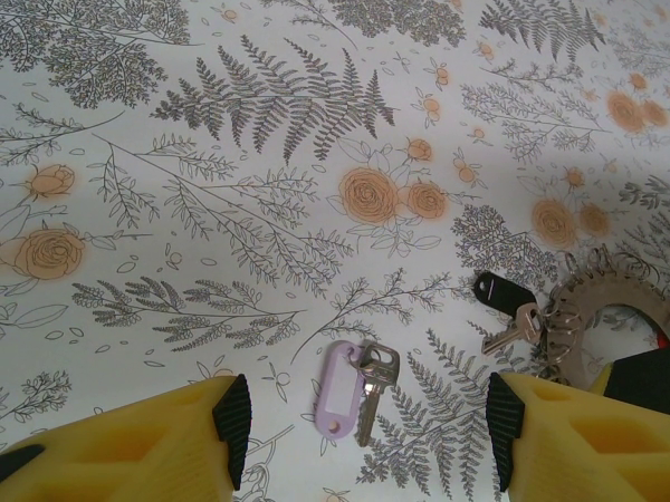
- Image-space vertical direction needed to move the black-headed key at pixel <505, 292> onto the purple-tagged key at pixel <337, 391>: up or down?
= down
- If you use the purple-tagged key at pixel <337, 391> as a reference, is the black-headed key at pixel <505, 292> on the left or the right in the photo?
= right
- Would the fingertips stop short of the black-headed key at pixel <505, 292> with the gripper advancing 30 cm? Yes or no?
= No
